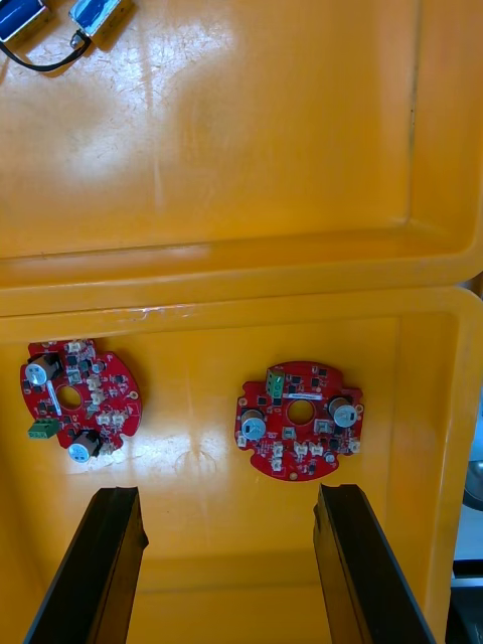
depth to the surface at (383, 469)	307 millimeters
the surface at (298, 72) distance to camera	220 millimeters
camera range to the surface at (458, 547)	337 millimeters
